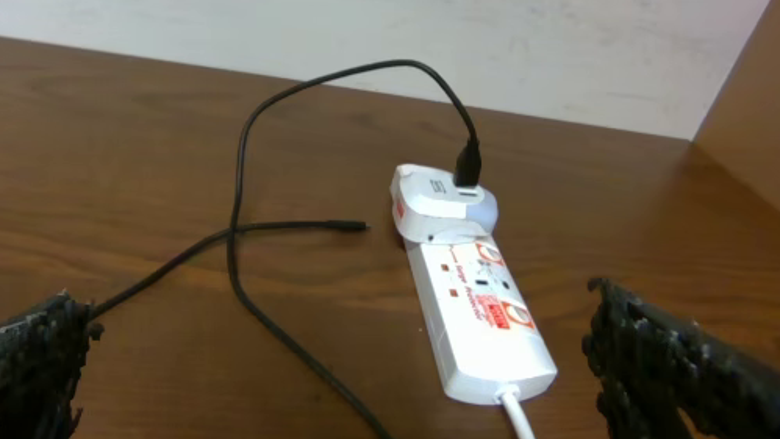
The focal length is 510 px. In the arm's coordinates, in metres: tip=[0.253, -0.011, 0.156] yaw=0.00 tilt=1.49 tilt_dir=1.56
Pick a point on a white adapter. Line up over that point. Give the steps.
White adapter: at (433, 200)
Going straight down, the gripper lands: below the image
Gap right in the image ≈ 0.088 m
Gap up in the image ≈ 0.221 m
Image right, in the arm's axes = (cos(yaw), sin(yaw)) = (cos(0.00), sin(0.00)) = (1.000, 0.000)
Image up, in the arm's axes = (-sin(yaw), cos(yaw)) = (0.000, 1.000)
Move = gap right × image right + gap up × image up = 0.088 × (1.000, 0.000) + 0.221 × (0.000, 1.000) = (0.088, 0.221) m
Target = tip + move = (0.253, -0.011) + (0.088, 0.221) = (0.341, 0.210) m
Length of the move = √(0.088² + 0.221²) = 0.238 m
Already lined up (within 0.02 m)? 0.238 ≥ 0.02, so no
